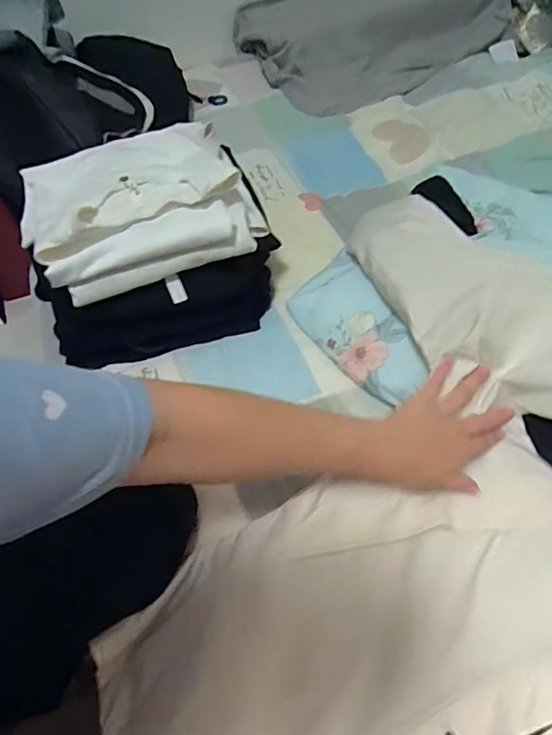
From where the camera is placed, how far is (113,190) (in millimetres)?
578

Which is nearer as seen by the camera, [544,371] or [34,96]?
[544,371]

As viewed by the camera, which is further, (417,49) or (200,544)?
(417,49)

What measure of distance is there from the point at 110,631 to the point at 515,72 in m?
1.170

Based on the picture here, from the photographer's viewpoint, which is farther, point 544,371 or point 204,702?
point 544,371

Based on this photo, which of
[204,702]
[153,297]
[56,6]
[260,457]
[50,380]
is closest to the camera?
[50,380]

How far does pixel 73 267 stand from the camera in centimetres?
52.2

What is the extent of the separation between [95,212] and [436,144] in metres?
0.610

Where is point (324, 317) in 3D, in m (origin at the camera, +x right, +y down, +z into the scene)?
(0.061, -0.063, 0.647)

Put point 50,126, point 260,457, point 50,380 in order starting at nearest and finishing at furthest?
point 50,380 → point 260,457 → point 50,126

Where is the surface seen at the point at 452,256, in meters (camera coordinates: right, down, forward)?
(0.191, -0.120, 0.560)

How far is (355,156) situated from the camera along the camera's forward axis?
0.921 m

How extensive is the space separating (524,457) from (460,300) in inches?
6.77

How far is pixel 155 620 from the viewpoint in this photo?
0.464 metres

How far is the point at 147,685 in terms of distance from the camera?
44.0 cm

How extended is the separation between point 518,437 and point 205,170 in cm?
44.0

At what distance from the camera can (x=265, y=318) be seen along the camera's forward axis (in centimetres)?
68.7

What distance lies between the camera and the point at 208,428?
1.095 feet

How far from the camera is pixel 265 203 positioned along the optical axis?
83.7 centimetres

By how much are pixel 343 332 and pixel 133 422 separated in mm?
369

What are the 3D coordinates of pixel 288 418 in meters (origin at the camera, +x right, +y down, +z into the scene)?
(0.009, 0.038, 0.384)

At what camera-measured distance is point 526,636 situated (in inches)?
17.75

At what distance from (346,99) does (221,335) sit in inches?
26.66
